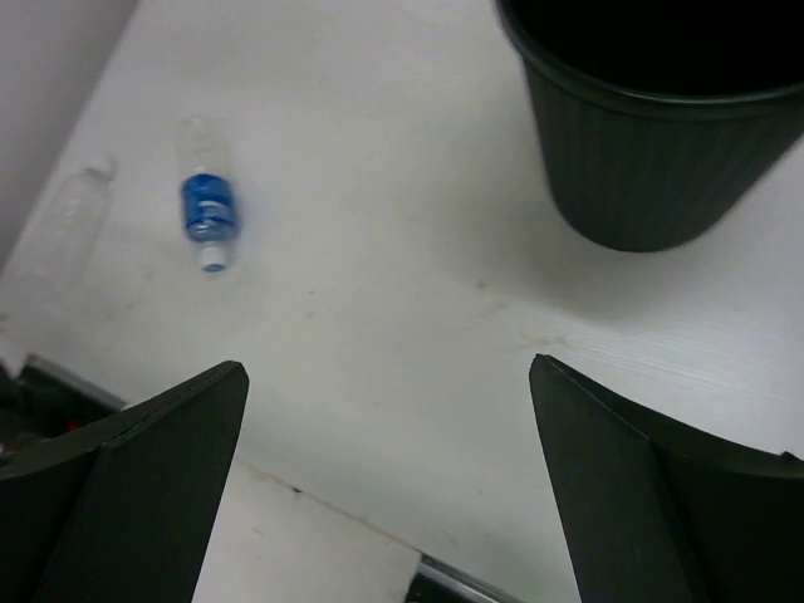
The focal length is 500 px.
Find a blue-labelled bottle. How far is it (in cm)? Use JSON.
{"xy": [202, 150], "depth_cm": 69.1}
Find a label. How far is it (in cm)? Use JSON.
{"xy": [207, 195], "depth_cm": 59.5}
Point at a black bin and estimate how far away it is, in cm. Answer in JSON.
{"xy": [666, 107], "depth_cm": 24.0}
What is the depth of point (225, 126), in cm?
69.0
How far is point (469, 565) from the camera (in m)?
0.457
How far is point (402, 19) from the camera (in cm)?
64.6
